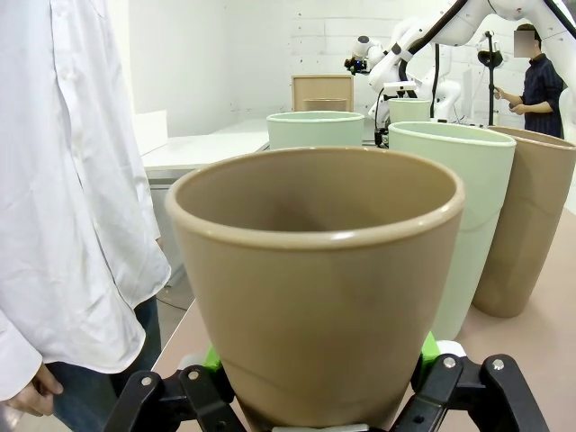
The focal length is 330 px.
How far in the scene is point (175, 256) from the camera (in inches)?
77.26

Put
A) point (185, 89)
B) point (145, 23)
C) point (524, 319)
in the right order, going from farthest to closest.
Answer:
point (185, 89) > point (145, 23) > point (524, 319)

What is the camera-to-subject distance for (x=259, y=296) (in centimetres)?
6.1

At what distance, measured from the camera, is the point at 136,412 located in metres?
0.073

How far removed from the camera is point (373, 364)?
0.231 feet

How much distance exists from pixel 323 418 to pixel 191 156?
3.396 feet

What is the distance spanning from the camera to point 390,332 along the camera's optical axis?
6.6cm

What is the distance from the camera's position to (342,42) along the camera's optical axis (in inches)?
112.43

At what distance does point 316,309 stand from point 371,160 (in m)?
0.068

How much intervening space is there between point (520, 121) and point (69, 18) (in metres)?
3.543

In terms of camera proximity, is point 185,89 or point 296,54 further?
point 296,54

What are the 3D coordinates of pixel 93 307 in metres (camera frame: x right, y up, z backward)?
(-0.215, -0.095, -0.306)

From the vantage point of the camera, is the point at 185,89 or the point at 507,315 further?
the point at 185,89

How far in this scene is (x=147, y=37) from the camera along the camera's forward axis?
148.3 centimetres

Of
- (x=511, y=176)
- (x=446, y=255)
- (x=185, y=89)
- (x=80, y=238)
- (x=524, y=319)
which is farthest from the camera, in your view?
(x=185, y=89)

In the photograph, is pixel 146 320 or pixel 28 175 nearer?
pixel 28 175

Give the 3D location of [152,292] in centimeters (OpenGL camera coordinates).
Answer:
(-22.1, -11.6, -49.1)

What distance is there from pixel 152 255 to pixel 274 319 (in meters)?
0.470

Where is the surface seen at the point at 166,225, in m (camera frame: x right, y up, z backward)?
(-0.732, -0.024, -1.859)

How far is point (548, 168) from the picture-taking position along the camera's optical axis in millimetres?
173

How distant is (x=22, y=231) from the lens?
0.263 meters

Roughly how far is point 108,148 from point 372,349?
440mm

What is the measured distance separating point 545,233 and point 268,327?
240mm
